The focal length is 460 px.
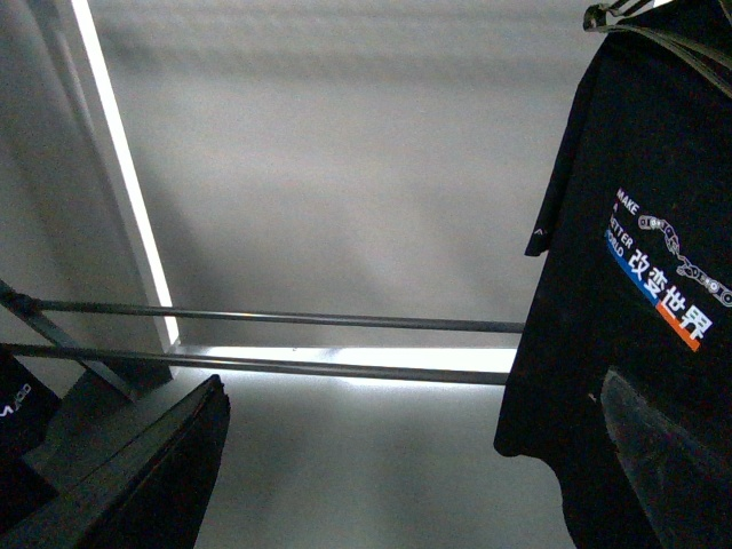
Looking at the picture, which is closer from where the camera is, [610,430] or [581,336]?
[610,430]

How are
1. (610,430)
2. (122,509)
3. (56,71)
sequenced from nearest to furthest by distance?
(122,509), (610,430), (56,71)

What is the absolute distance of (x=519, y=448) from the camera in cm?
88.9

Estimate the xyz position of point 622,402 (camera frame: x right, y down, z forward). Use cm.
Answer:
(5.2, 2.5, 9.2)

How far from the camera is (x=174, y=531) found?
0.257 feet

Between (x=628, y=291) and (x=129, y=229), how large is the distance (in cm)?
139.2

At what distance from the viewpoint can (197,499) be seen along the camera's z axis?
3.37 inches

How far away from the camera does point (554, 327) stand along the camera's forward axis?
2.444ft

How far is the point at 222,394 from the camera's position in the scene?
0.318 feet

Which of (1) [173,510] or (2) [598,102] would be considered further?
(2) [598,102]

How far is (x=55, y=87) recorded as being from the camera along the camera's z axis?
1.21 metres

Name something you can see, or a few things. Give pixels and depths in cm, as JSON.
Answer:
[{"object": "bright light strip", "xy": [124, 172], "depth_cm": 135.7}]

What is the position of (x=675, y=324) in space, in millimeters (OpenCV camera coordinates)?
(334, 48, 488)

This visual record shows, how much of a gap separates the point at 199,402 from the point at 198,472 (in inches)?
0.51

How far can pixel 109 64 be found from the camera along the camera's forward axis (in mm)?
1254

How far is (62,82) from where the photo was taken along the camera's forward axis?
3.966 feet

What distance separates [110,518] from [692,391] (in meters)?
0.55

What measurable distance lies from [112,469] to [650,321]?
1.954 ft
